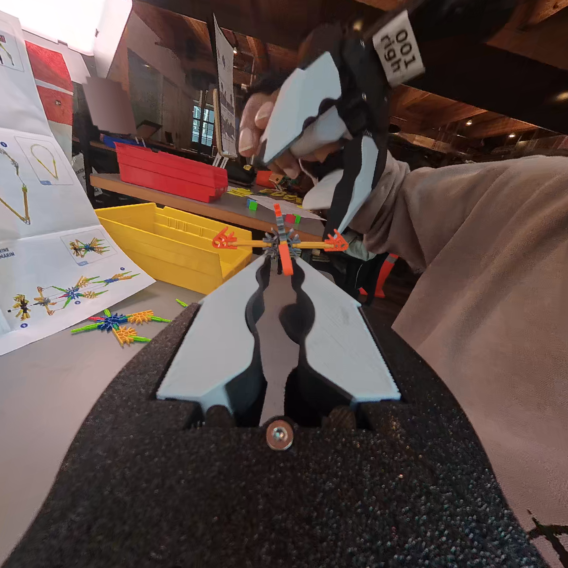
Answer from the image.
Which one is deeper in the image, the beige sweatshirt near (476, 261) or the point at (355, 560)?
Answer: The beige sweatshirt near (476, 261) is farther.
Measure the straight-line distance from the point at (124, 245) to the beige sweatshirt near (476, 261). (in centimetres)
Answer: About 57.3 cm, straight-line.
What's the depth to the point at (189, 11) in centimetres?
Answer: Looks like 297.3 cm.
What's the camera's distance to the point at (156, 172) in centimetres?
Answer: Looks like 70.9 cm.
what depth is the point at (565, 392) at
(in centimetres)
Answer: Maybe 16.7 cm.
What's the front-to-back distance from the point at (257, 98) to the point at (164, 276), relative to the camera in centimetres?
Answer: About 31.5 cm further away.
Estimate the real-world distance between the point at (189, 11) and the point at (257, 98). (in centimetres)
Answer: roughly 445.6 cm
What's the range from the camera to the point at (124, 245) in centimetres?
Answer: I'd estimate 46.8 cm.
